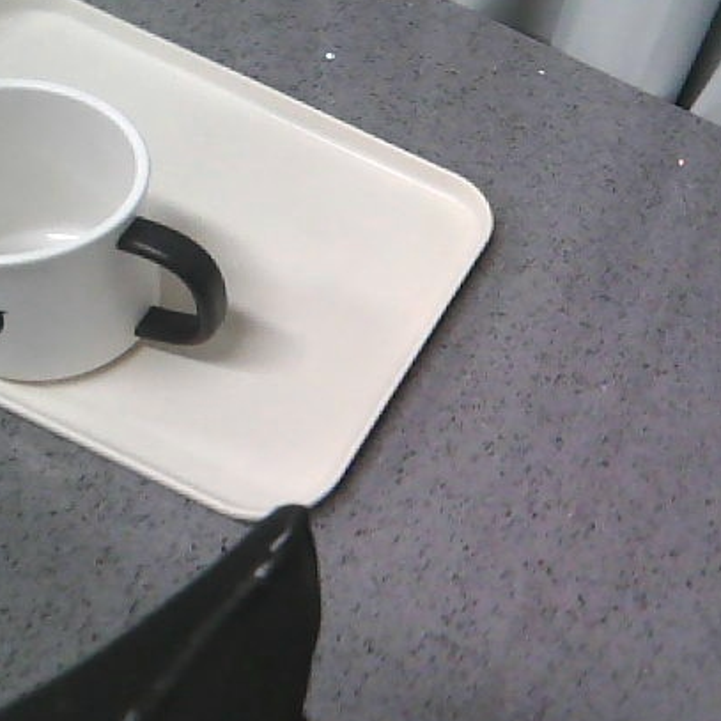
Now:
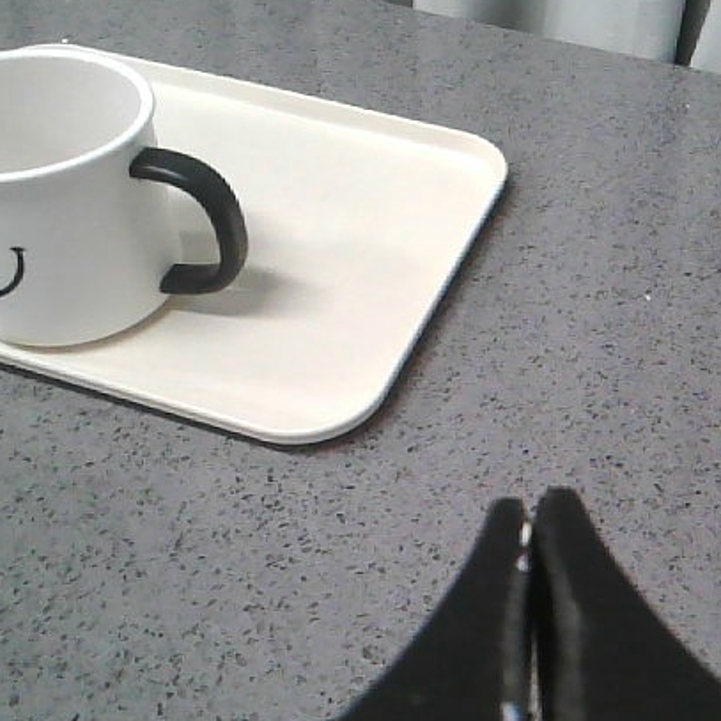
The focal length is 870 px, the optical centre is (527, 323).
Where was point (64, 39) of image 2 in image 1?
out of view
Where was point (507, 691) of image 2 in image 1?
on the gripper
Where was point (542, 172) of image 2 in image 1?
[527, 225]
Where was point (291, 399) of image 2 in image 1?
[252, 464]
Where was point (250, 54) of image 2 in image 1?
[250, 26]
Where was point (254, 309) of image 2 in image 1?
[224, 355]
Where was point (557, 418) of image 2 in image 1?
[499, 514]
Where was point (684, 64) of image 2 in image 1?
[687, 108]
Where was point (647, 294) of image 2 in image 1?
[604, 385]
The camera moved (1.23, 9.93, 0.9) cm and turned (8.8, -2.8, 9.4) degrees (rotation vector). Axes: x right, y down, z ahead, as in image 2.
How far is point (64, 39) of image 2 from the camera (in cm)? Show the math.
In image 1: out of view, so can't triangulate
Estimated depth ≈ 53.9 cm
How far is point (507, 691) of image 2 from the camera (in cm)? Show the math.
In image 1: it moves with the camera, so can't triangulate
Estimated depth ≈ 7.0 cm
